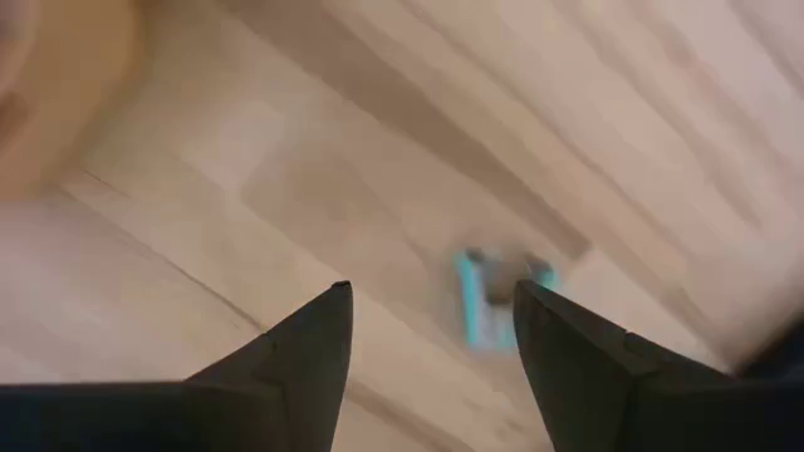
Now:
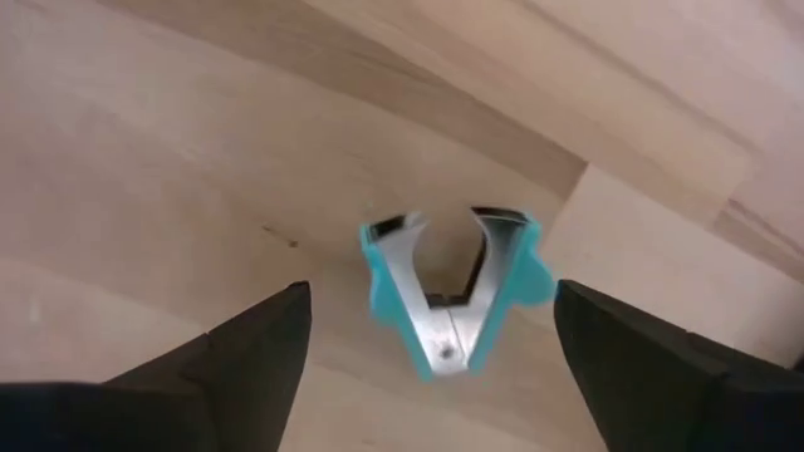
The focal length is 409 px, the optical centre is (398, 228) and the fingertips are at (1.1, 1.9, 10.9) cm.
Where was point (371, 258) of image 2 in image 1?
[463, 268]
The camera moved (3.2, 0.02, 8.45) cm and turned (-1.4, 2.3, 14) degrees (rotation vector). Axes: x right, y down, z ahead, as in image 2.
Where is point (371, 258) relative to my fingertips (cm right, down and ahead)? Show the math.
Same point in image 1: (463, 268)
Lens distortion: small
Corrected for the turn = (463, 268) rotated by (1.4, -2.3, -14) degrees = (453, 243)
Parallax in x = 453 - 371 = 82 px
Pixels from centre = 453 - 398 = 55 px
Depth = (focal length * move right - pixels from centre * move ahead) / parallax = (409 * 3.2 - 55 * 8.45) / 82 = (1308.8 - 464.75) / 82 = 844.05 / 82 = 10.3 cm
Right of the camera = (x - centre x) * depth / focal length = (371 - 398) * 10.3 / 409 = -0.7 cm
Down from the camera = (y - centre y) * depth / focal length = (258 - 228) * 10.3 / 409 = 0.8 cm
Offset = (right, down, depth) - fingertips = (-0.7, 0.8, 10.3) - (1.1, 1.9, 10.9) = (-1.8, -1.1, -0.6) cm
Is that point where the fingertips would close? maybe
